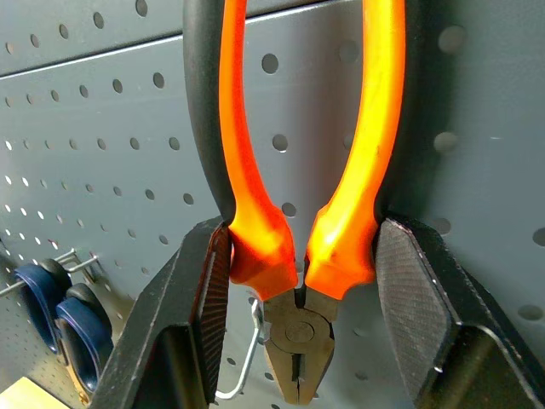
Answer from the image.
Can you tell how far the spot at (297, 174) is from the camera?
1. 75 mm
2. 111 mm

2

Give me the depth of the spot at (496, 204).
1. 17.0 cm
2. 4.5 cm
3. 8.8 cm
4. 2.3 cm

3

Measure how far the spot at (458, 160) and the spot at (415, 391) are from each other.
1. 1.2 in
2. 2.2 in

2

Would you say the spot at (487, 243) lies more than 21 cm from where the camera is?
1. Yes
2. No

2

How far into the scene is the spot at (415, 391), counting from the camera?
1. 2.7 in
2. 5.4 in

1

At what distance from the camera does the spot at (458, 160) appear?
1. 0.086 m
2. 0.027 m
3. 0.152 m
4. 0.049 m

1

